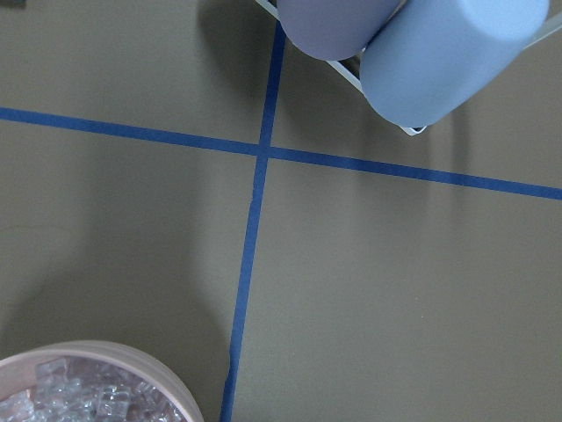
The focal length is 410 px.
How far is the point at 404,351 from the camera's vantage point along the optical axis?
37.2 cm

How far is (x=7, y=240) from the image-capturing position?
0.349 metres

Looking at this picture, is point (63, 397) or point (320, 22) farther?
point (63, 397)

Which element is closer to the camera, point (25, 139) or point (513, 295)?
point (25, 139)

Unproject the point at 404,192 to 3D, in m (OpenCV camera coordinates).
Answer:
(0.110, -0.016, 0.366)

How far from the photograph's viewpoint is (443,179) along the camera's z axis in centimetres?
36.7

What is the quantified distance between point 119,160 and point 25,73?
0.353 ft

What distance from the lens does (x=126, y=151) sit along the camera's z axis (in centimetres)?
35.1

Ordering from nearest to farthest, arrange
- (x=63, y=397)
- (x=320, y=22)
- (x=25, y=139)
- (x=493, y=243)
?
(x=320, y=22), (x=63, y=397), (x=25, y=139), (x=493, y=243)

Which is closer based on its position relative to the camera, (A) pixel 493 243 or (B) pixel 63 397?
(B) pixel 63 397

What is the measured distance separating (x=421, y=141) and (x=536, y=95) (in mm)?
114

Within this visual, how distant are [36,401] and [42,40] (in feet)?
0.976

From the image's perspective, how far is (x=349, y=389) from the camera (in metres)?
0.370

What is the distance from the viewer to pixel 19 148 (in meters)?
0.347

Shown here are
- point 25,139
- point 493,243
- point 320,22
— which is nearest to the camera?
point 320,22

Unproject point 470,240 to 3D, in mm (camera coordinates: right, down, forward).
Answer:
(172, 28, 371)

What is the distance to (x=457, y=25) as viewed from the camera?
209mm

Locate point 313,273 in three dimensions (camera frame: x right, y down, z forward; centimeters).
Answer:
(2.9, 5.8, 36.4)

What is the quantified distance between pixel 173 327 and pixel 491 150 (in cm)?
32.7

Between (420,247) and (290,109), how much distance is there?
0.559 feet

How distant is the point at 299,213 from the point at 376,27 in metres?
0.162

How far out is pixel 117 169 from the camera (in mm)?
352

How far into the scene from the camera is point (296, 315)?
365 millimetres
